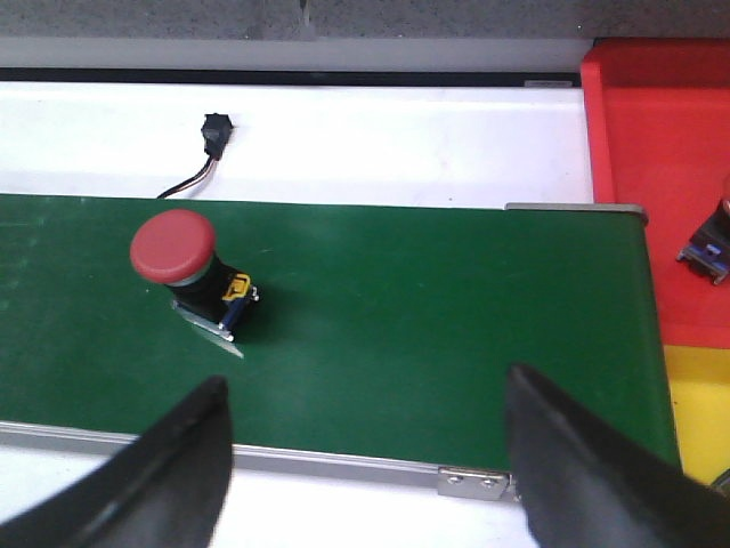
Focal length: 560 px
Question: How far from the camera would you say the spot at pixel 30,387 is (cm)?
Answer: It's 30.6 cm away.

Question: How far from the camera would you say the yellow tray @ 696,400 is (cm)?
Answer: It's 32.7 cm away.

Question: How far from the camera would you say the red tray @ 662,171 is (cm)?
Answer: It's 40.6 cm away.

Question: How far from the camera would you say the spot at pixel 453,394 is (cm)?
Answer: It's 28.0 cm away.

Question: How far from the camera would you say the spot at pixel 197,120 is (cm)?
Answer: It's 49.2 cm away.

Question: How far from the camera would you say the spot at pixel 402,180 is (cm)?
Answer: It's 43.6 cm away.

